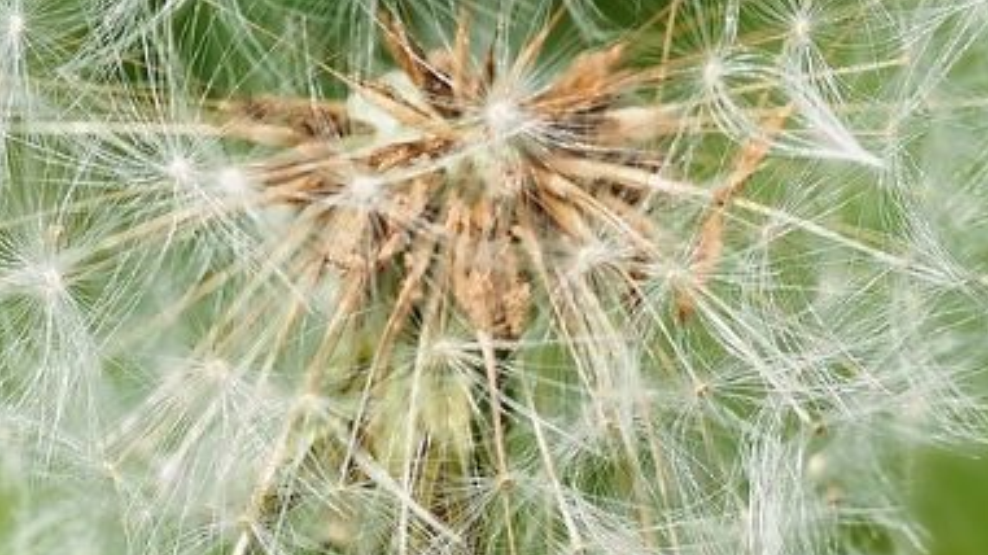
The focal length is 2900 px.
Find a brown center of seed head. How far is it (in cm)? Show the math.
Pixel: (470, 182)
Edges: (260, 188), (670, 182)
Span in the image = sqrt((670 - 260)**2 + (188 - 182)**2) = 410 px
Actual span ~ 1.3 cm
Distance = focal length * actual span / span in the image = 2900 * 1.3 / 410 = 9.2 cm
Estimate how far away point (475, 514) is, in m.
0.09
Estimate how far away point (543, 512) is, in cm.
9.5
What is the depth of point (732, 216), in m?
0.10
